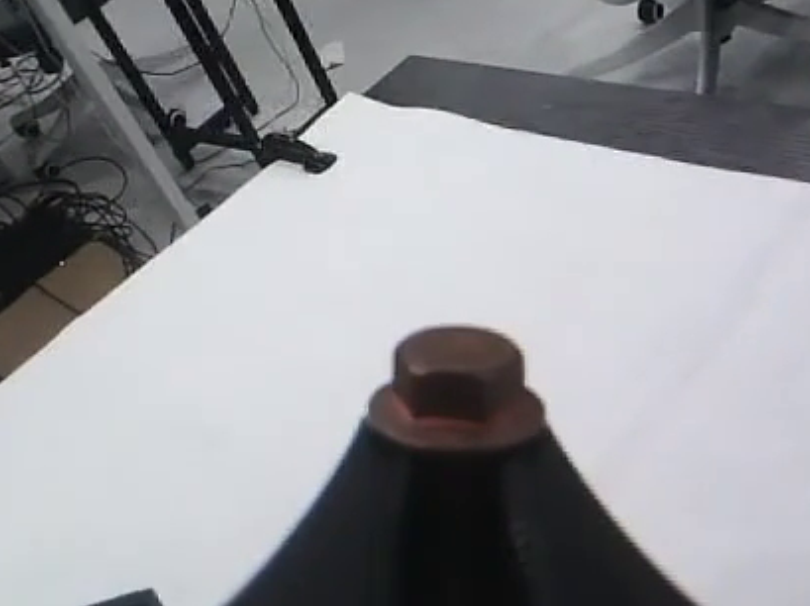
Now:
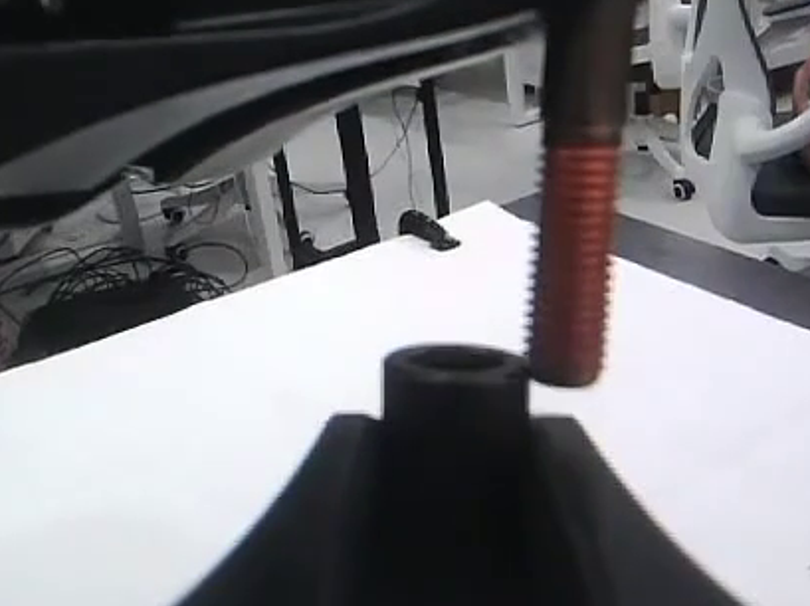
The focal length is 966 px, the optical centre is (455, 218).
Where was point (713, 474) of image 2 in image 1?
[682, 396]
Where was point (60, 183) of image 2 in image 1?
moved
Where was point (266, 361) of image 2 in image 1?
[162, 382]
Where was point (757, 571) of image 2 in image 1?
[761, 515]
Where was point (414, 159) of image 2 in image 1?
out of view
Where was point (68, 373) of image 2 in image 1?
out of view
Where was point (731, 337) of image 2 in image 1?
[654, 202]
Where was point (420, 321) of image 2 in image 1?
[317, 278]
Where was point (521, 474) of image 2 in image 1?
on the gripper
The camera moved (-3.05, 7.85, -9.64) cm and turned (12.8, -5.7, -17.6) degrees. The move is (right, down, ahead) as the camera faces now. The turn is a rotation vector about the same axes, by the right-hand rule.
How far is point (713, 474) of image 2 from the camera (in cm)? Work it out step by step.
Same point in image 1: (682, 396)
Lens distortion: small
Corrected for the turn = (682, 396) rotated by (-12.8, 5.7, 17.6) degrees = (700, 723)
Disparity in y = 723 - 474 = 249 px
Pixels from centre = 723 - 218 = 505 px
Depth = (focal length * move down - pixels from centre * move ahead) / disparity = (966 * 7.85 - 505 * (-9.64)) / 249 = (7583.1 - (-4868.2)) / 249 = 12451.3 / 249 = 50.0 cm
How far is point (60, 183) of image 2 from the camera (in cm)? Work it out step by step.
Same point in image 1: it moved, so can't triangulate
Estimated depth ≈ 10.4 cm
